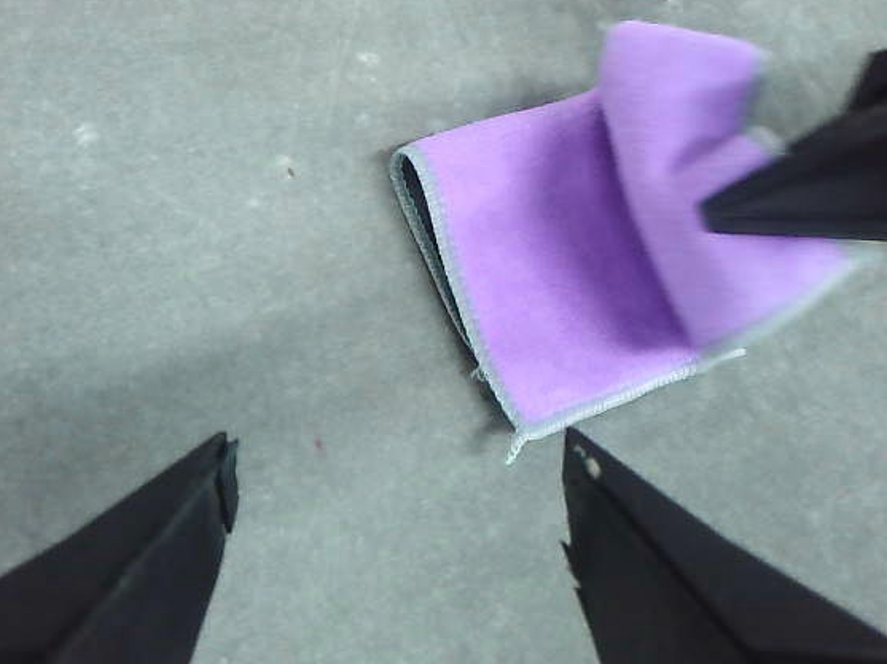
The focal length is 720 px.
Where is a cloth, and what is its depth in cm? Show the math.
Pixel: (569, 266)
Opposite edges: (562, 101), (689, 374)
Size in pixels = √((689 − 562)² + (374 − 101)²) = 301 px
Actual size ≈ 13.2 cm
Depth = focal length × actual size / size in pixels = 720 × 13.2 / 301 = 31.6 cm
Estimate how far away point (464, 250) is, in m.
0.292
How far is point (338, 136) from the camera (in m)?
0.317
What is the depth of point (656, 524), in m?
0.094
